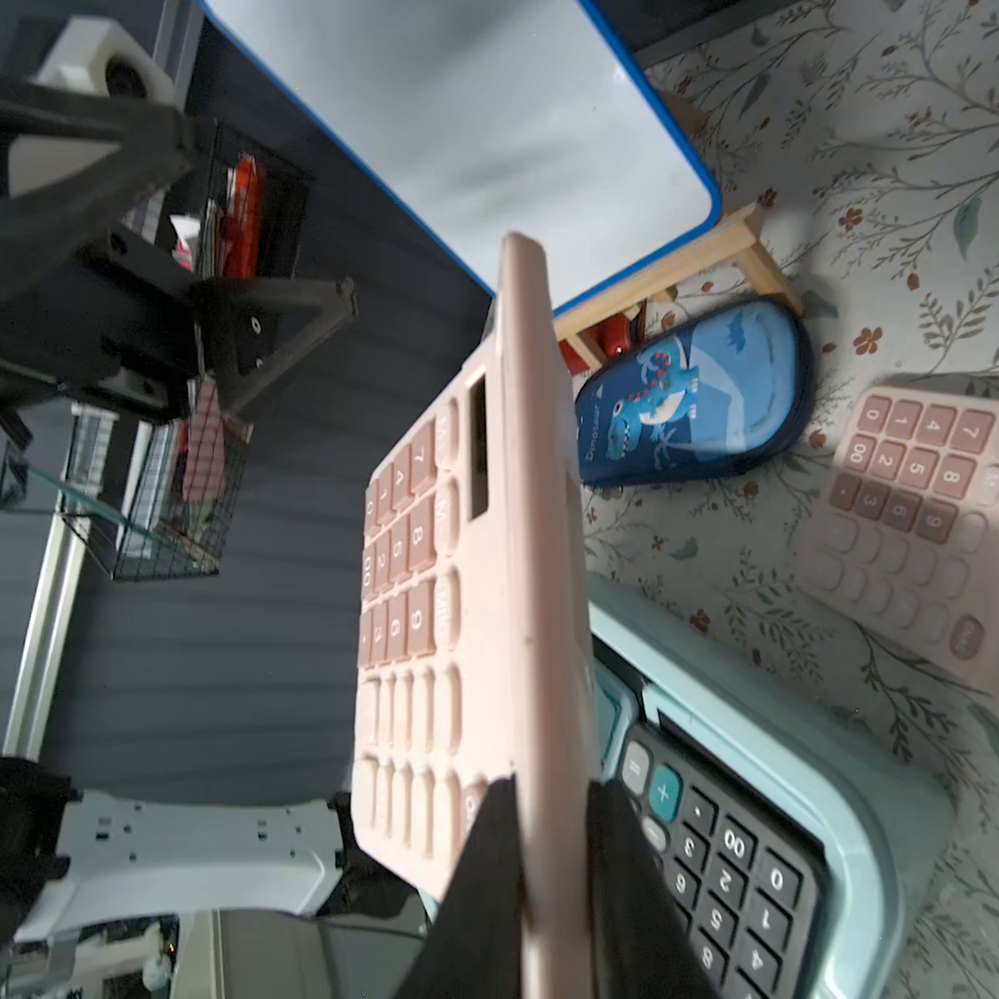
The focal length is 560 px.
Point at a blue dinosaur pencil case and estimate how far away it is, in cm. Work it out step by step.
Position in the image: (700, 404)
Endpoints: (665, 333), (721, 475)
Apparent size = sqrt((721 - 665)^2 + (475 - 333)^2) = 153 px
True size: about 11.1 cm
Distance from the camera = focal length * true size / apparent size = 560 * 11.1 / 153 = 40.6 cm
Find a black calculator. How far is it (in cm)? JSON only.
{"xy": [739, 862], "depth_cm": 22.6}
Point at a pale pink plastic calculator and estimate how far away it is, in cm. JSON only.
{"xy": [983, 535], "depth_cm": 26.0}
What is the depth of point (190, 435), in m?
0.493
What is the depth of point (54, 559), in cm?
56.6
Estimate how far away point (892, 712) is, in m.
0.300
